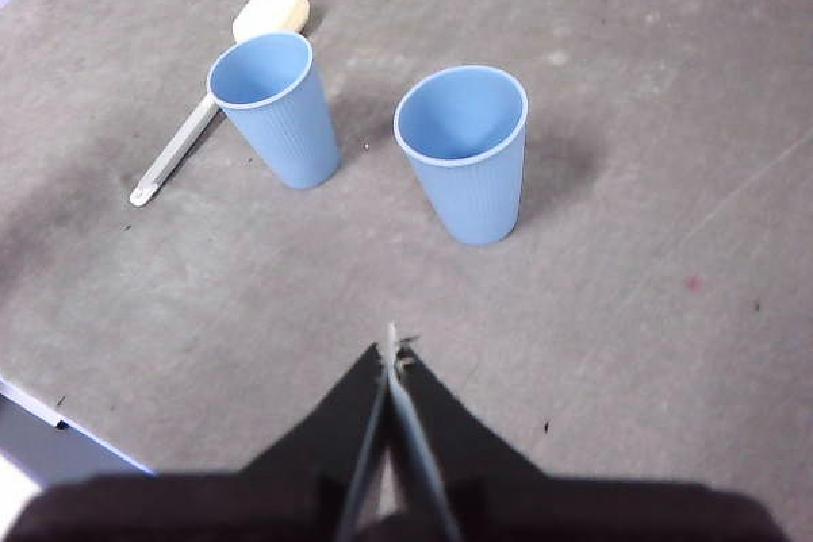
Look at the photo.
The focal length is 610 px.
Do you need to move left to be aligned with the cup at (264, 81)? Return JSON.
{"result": true}
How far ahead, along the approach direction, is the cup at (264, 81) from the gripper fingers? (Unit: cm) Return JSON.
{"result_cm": 38.6}
